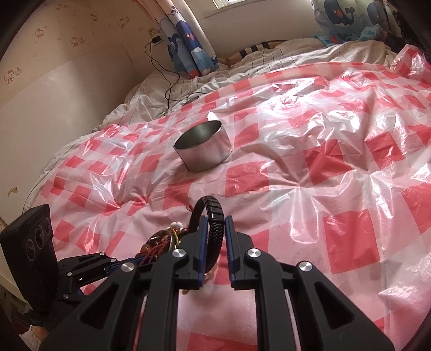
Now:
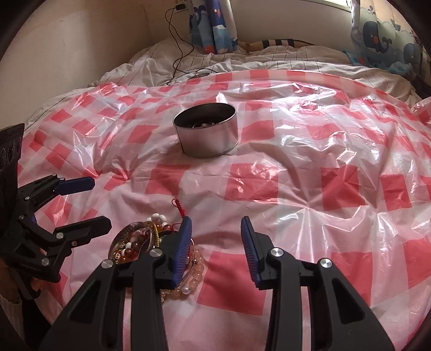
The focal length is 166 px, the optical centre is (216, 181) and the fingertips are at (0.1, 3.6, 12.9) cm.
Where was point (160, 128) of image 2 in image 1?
[165, 155]
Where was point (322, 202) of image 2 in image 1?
[310, 179]
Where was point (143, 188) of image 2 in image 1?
[160, 206]
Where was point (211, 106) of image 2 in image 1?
[202, 126]
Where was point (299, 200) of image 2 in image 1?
[290, 183]
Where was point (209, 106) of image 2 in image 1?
[201, 126]
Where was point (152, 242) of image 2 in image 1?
[173, 243]
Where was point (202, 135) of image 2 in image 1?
[199, 152]
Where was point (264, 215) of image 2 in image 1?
[259, 201]
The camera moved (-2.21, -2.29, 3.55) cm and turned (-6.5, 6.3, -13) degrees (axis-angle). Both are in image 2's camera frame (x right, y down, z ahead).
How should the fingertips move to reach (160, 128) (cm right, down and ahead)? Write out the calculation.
Match in image 1: (165, 155)
Lens distortion: small
Without the rotation = (165, 155) rotated by (6.5, -6.3, 13) degrees = (153, 120)
Parallax in y = 120 - 128 = -8 px, too small to triangulate
Depth ≈ 30.2 cm
Right of the camera ≈ -11.0 cm
Down from the camera ≈ -10.4 cm
Offset = (right, down, depth) - fingertips = (-11.0, -10.4, 30.2) - (0.1, 3.6, 12.9) = (-11.1, -14.0, 17.3) cm
Between the fingers? no
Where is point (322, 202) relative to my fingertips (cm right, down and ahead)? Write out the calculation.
Match in image 1: (310, 179)
Lens distortion: too large to triangulate
Depth ≈ 15.0 cm
Right of the camera ≈ 11.4 cm
Down from the camera ≈ 2.3 cm
Offset = (right, down, depth) - fingertips = (11.4, 2.3, 15.0) - (0.1, 3.6, 12.9) = (11.3, -1.3, 2.1) cm
Between the fingers? no
